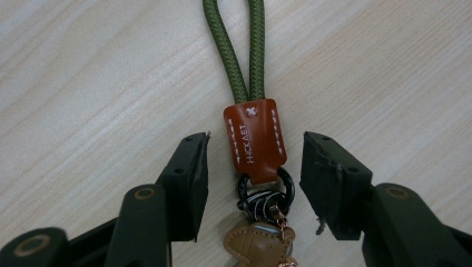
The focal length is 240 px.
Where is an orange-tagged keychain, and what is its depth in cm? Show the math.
Position in the image: (251, 117)
Edges: (248, 102), (264, 181)
Apparent span = √((264 − 248)² + (181 − 102)²) = 81 px
Physical span ≈ 3.8 cm
Depth = focal length × physical span / apparent span = 240 × 3.8 / 81 = 11.3 cm
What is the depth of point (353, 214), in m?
0.072
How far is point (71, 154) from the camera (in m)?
0.117
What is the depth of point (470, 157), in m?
0.137
